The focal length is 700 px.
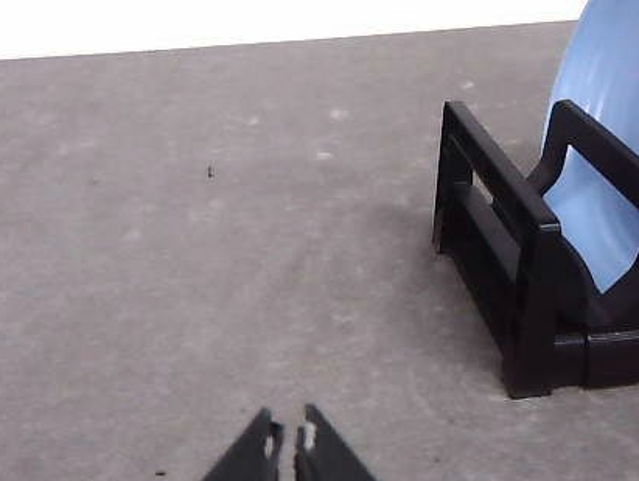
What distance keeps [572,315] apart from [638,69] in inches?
5.58

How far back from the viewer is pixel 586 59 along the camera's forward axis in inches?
14.81

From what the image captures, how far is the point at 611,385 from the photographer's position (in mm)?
287

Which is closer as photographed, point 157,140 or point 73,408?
point 73,408

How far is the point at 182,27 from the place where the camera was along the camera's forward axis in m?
0.696

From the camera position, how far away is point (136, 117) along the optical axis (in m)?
0.554

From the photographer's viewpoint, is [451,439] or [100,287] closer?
[451,439]

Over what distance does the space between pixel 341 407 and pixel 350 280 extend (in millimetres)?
87

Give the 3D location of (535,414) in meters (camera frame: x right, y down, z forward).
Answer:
(0.083, 0.067, 0.276)

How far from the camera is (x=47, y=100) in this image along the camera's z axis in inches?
23.41

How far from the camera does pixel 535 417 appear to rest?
27.4cm

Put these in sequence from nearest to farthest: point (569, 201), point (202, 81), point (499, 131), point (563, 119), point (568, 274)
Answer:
point (568, 274), point (563, 119), point (569, 201), point (499, 131), point (202, 81)

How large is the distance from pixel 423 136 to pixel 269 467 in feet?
1.380

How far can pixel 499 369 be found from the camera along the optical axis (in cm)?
29.8

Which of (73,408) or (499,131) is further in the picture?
(499,131)

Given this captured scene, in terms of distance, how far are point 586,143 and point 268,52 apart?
0.424m

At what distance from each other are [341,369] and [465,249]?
0.308 feet

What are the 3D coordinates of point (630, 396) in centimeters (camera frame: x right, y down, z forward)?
(12.2, 6.1, 28.3)

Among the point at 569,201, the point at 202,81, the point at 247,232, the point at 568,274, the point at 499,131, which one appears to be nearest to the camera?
the point at 568,274

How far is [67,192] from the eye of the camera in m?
0.448

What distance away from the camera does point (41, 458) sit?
0.862 feet

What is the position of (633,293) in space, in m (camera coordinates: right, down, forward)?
(0.121, 0.021, 0.279)

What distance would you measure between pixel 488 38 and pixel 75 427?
549 mm
